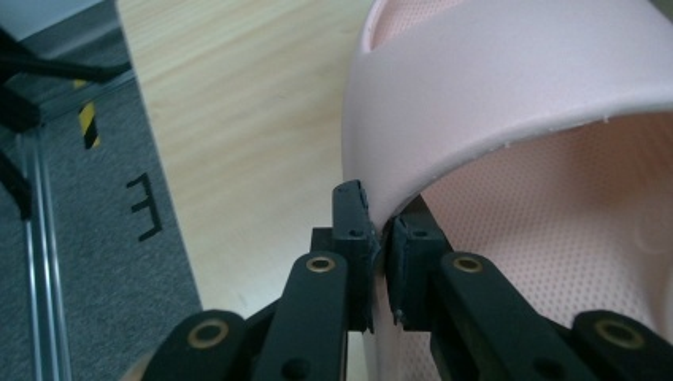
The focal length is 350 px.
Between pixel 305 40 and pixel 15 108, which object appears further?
pixel 15 108

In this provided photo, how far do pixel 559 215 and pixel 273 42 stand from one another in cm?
22.7

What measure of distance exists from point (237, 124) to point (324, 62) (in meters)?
0.078

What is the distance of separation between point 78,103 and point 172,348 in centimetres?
134.5

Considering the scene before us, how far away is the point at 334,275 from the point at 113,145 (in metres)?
1.158

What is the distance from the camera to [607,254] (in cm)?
16.3

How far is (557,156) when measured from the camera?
7.08 inches

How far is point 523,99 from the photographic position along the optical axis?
78 millimetres

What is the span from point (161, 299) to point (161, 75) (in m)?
0.700

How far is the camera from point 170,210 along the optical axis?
89.6 centimetres

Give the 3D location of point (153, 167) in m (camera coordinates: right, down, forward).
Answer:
(-0.511, -0.065, 0.955)

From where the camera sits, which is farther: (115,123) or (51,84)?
(51,84)

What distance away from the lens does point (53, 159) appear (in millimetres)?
1029

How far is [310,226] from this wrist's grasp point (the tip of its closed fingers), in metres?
0.096

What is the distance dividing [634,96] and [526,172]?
0.116 metres

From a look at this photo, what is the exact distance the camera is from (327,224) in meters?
0.203

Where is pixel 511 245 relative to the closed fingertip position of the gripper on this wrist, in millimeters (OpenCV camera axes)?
(78, 20, 58)

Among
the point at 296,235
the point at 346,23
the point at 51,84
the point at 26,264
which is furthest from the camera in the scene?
the point at 51,84

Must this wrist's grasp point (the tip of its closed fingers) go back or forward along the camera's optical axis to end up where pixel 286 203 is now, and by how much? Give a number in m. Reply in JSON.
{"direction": "forward", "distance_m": 0.100}

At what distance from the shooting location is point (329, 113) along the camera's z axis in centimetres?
23.4

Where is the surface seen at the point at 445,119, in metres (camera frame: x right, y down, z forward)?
(0.027, -0.018, 0.086)

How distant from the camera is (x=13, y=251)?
3.043ft

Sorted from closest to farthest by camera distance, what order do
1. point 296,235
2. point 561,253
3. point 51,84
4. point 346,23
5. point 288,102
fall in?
point 561,253 → point 296,235 → point 288,102 → point 346,23 → point 51,84

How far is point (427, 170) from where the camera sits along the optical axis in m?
0.084

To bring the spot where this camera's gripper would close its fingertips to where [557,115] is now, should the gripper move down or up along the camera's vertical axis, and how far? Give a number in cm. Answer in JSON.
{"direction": "up", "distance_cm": 2.4}

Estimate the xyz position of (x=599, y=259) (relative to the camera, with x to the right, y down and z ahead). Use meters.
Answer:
(0.125, 0.033, 0.163)

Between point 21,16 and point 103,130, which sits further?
point 21,16
